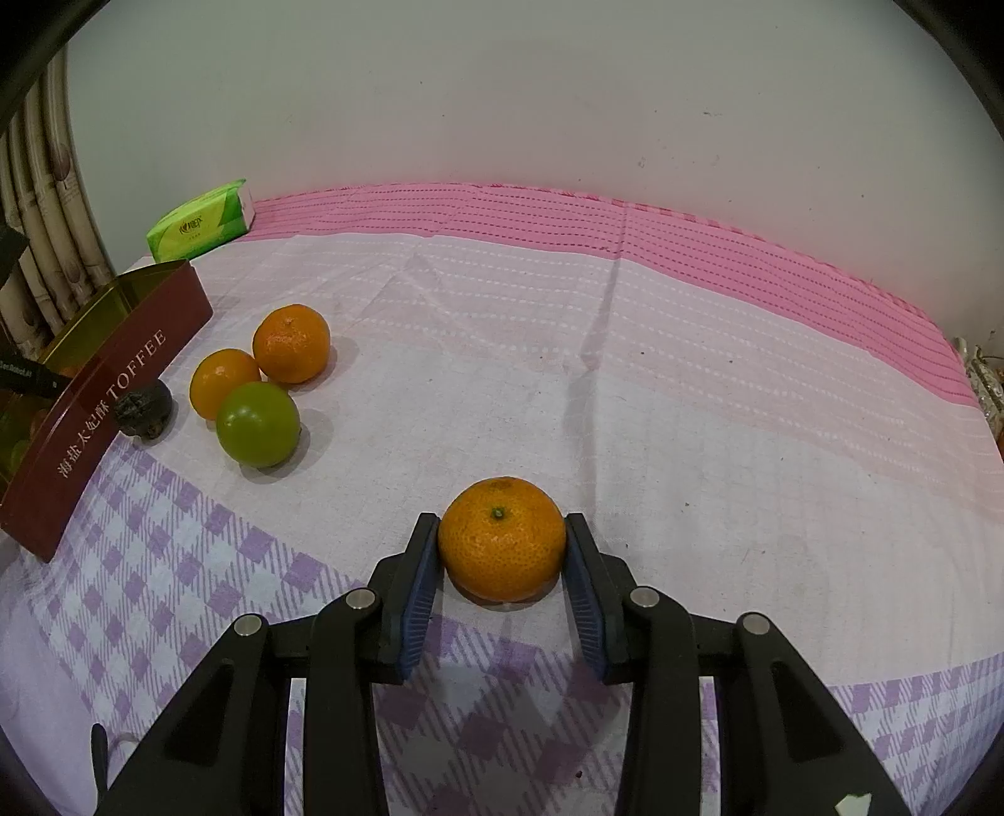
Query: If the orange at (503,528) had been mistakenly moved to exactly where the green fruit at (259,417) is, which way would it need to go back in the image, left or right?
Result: right
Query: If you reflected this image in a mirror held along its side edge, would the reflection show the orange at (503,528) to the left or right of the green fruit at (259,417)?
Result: left
